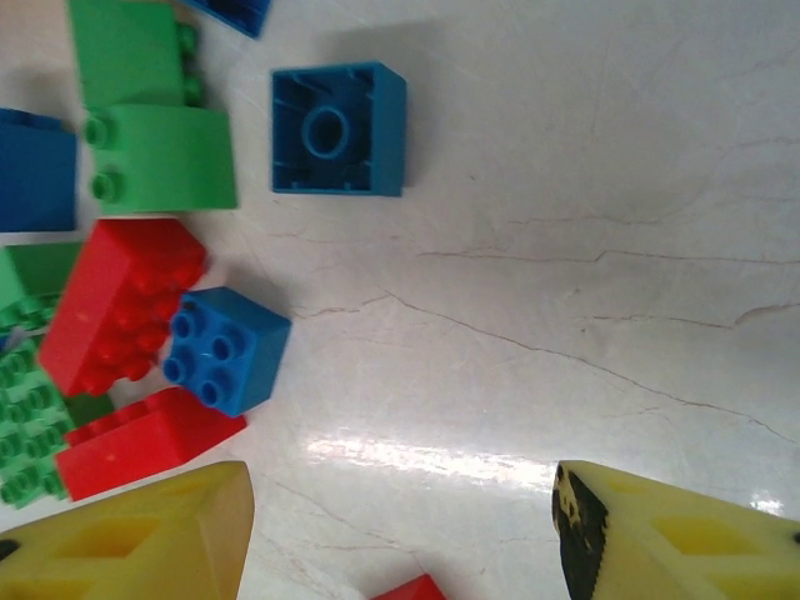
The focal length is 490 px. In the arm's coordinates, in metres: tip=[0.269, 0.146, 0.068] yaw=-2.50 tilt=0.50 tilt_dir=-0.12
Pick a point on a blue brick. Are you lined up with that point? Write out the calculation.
Blue brick: pixel (338, 115)
Where the gripper would land: (472, 397)
Offset right in the picture ≈ -0.031 m
Offset up in the picture ≈ 0.079 m
Picture right, in the arm's axes = (cos(yaw), sin(yaw)) = (cos(-2.50), sin(-2.50)) = (-0.801, -0.598)
Picture up, in the arm's axes = (-sin(yaw), cos(yaw)) = (0.598, -0.801)
Move = offset right × picture right + offset up × picture up = -0.031 × (-0.801, -0.598) + 0.079 × (0.598, -0.801) = (0.072, -0.045) m
Goal = tip + move = (0.269, 0.146) + (0.072, -0.045) = (0.341, 0.101) m
Distance to move = √(0.072² + (-0.045)²) = 0.085 m
Lined up (within 0.02 m)? 0.085 ≥ 0.02, so no
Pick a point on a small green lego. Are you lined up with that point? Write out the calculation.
Small green lego: pixel (34, 269)
Where the gripper would land: (472, 397)
Offset right in the picture ≈ -0.155 m
Offset up in the picture ≈ 0.038 m
Picture right, in the arm's axes = (cos(yaw), sin(yaw)) = (cos(-2.50), sin(-2.50)) = (-0.801, -0.598)
Picture up, in the arm's axes = (-sin(yaw), cos(yaw)) = (0.598, -0.801)
Move = offset right × picture right + offset up × picture up = -0.155 × (-0.801, -0.598) + 0.038 × (0.598, -0.801) = (0.147, 0.062) m
Goal = tip + move = (0.269, 0.146) + (0.147, 0.062) = (0.416, 0.208) m
Distance to move = √(0.147² + 0.062²) = 0.160 m
Lined up (within 0.02 m)? 0.160 ≥ 0.02, so no
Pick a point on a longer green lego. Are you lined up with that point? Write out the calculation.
Longer green lego: pixel (131, 46)
Where the gripper would land: (472, 397)
Offset right in the picture ≈ -0.099 m
Offset up in the picture ≈ 0.106 m
Picture right, in the arm's axes = (cos(yaw), sin(yaw)) = (cos(-2.50), sin(-2.50)) = (-0.801, -0.598)
Picture up, in the arm's axes = (-sin(yaw), cos(yaw)) = (0.598, -0.801)
Move = offset right × picture right + offset up × picture up = -0.099 × (-0.801, -0.598) + 0.106 × (0.598, -0.801) = (0.143, -0.026) m
Goal = tip + move = (0.269, 0.146) + (0.143, -0.026) = (0.412, 0.120) m
Distance to move = √(0.143² + (-0.026)²) = 0.145 m
Lined up (within 0.02 m)? 0.145 ≥ 0.02, so no
